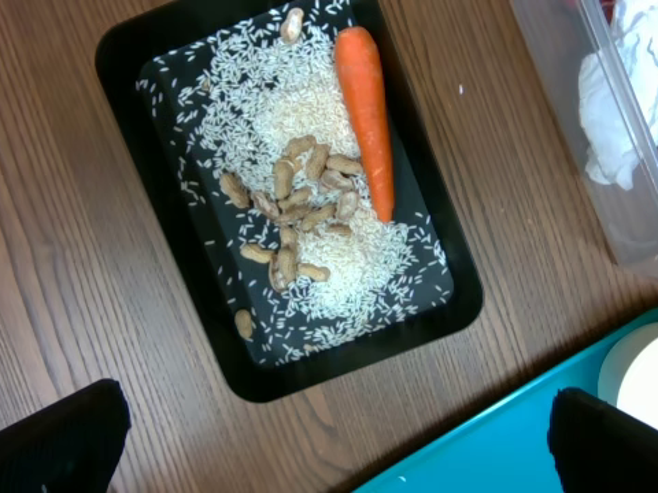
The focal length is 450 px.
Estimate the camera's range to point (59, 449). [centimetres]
Maybe 7.4 cm.

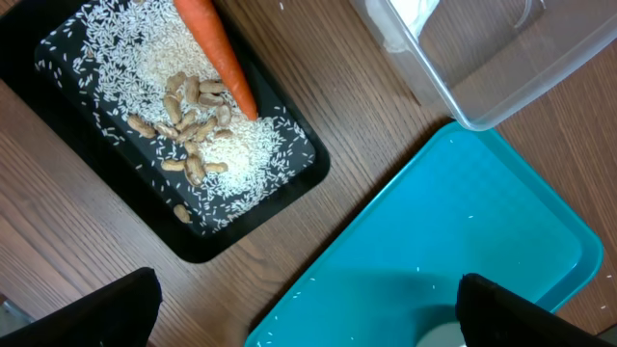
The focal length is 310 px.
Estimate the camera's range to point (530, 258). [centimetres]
Maybe 40.7 cm.

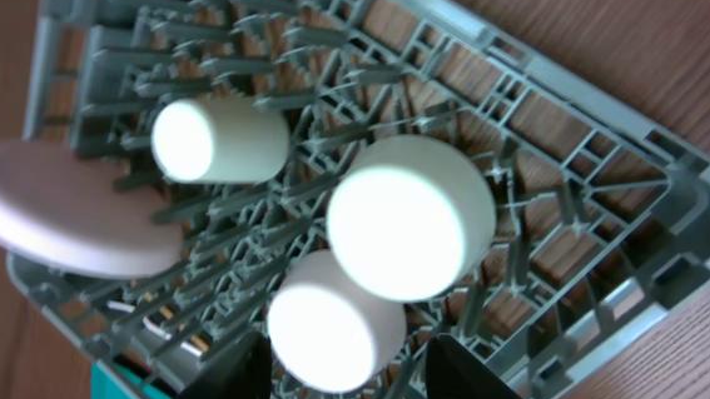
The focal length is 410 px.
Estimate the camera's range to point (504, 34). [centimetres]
Maybe 20.9 cm.

